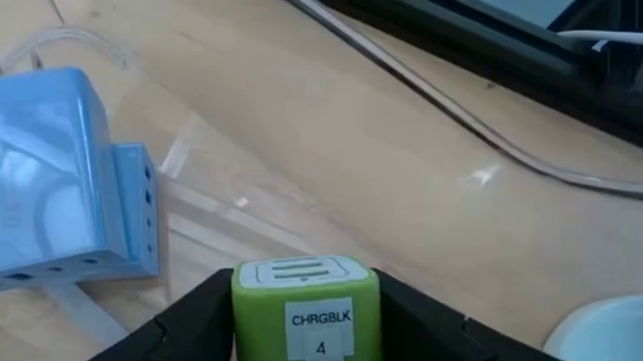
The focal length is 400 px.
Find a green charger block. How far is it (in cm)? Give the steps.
Pixel: (306, 300)
Edges: (236, 352), (379, 341)
Apparent span = √((379 - 236)² + (352 - 341)²) = 143 px
True span ≈ 3.0 cm
Depth = focal length · true span / apparent span = 400 · 3.0 / 143 = 8.4 cm
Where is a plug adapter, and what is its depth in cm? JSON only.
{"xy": [37, 193], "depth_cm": 10.9}
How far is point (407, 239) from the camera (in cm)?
17.3
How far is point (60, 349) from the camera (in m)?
0.153
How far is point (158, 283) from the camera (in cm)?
16.2
